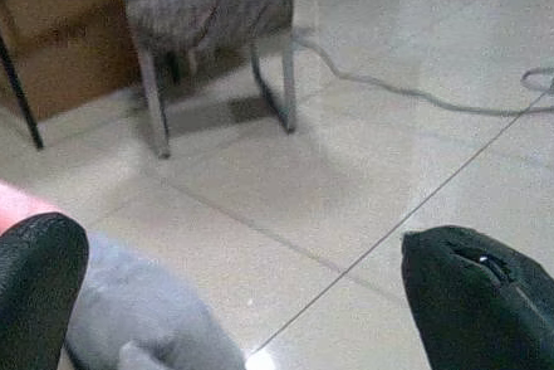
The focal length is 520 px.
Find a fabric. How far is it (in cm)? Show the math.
Location: (221, 13)
Endpoints: (132, 32), (291, 0)
Size in the image = √((291 − 132)² + (32 − 0)²) = 162 px
Real size ≈ 38.3 cm
Distance from the camera = focal length × real size ÷ size in the image = 520 × 38.3 ÷ 162 = 122.9 cm
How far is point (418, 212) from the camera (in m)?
1.071
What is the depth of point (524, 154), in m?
1.173
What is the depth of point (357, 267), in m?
0.974
